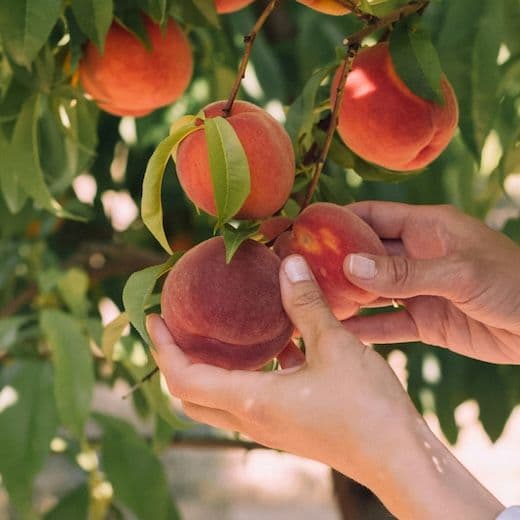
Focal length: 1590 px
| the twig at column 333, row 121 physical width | 4 millimeters |
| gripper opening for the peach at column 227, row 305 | 72 millimeters |
